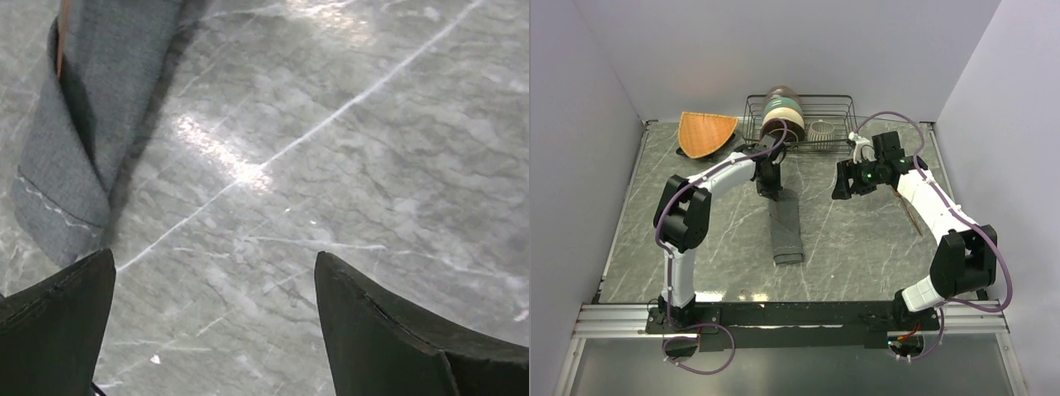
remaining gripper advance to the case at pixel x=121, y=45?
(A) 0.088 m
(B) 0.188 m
B

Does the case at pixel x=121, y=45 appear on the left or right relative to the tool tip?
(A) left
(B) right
A

